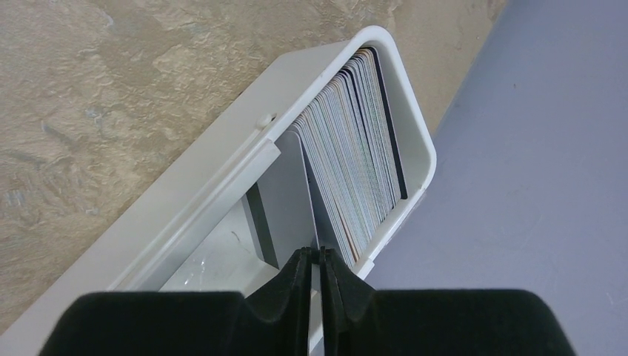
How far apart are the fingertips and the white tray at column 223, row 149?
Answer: 2.5 inches, roughly.
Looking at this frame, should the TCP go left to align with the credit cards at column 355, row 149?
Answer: no
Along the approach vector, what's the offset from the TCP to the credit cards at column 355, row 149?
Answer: 1.3 inches forward.
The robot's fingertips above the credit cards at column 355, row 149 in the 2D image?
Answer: No.
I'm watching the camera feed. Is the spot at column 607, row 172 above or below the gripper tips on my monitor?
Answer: The spot at column 607, row 172 appears above the gripper tips in the photo.
